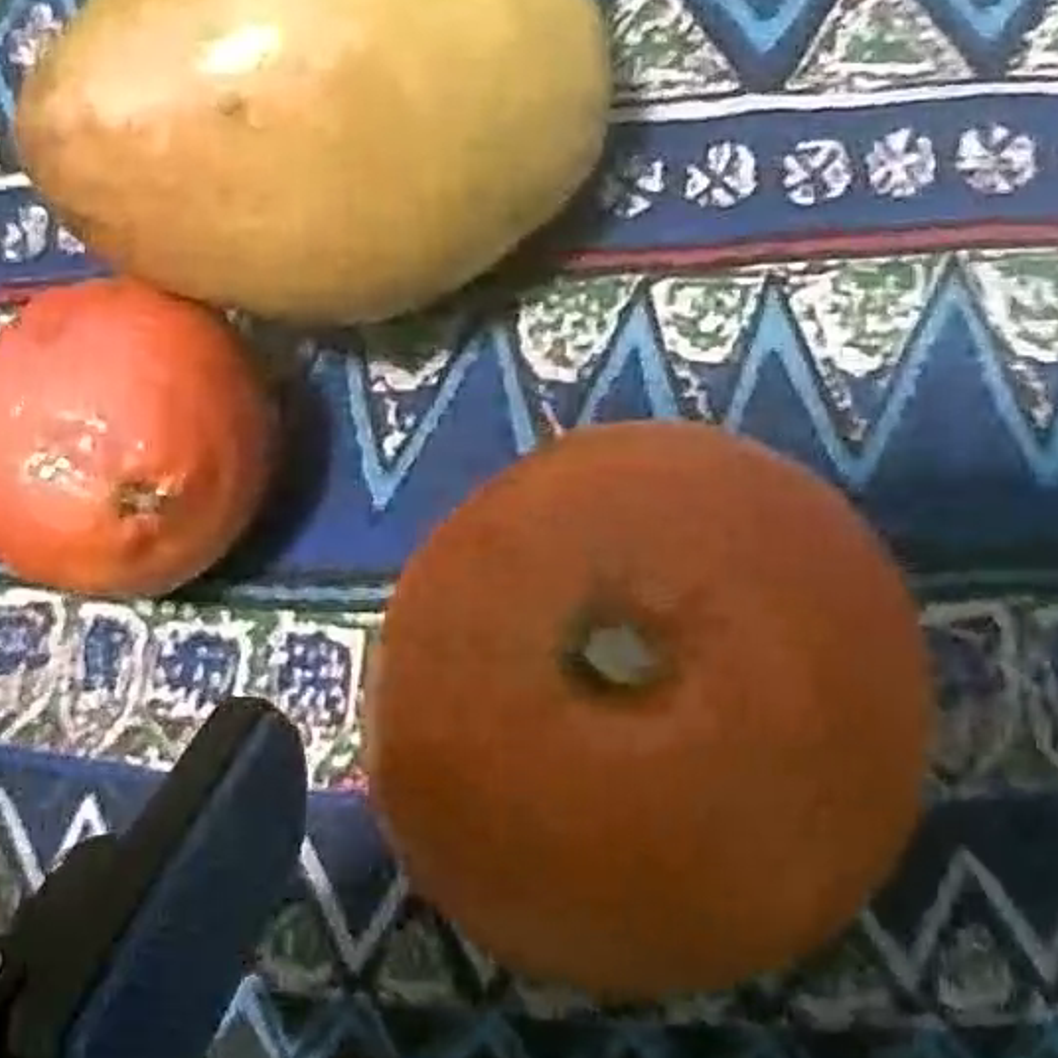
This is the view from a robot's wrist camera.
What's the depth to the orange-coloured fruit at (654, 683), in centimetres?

Approx. 10.9cm.

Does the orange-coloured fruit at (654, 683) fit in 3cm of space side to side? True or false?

False.

